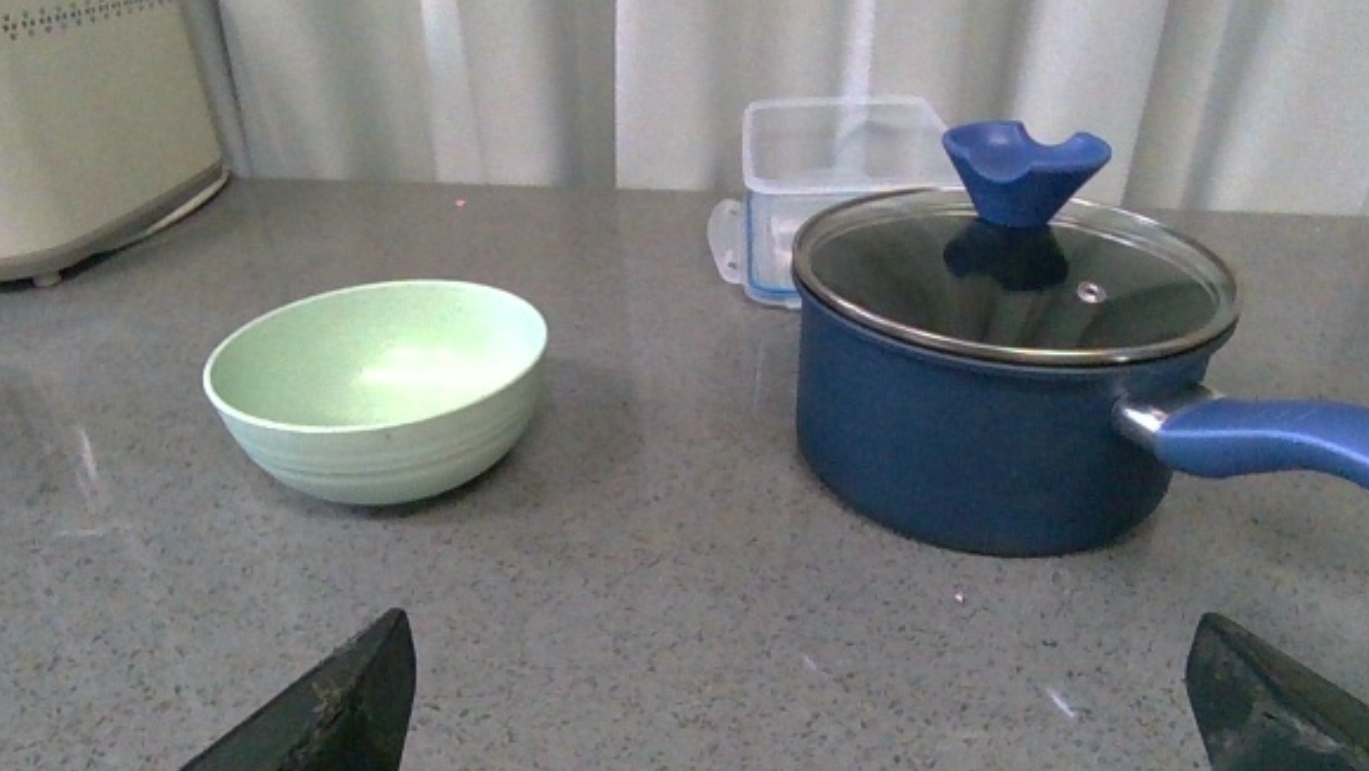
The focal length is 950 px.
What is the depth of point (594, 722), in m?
0.28
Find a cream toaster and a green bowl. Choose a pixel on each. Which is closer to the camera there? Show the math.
Cream toaster: at (81, 128), depth ~ 58.7 cm
Green bowl: at (370, 391), depth ~ 43.5 cm
Depths: 43.5 < 58.7
Closer to the camera: green bowl
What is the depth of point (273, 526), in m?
0.37
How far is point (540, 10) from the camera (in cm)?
68.6
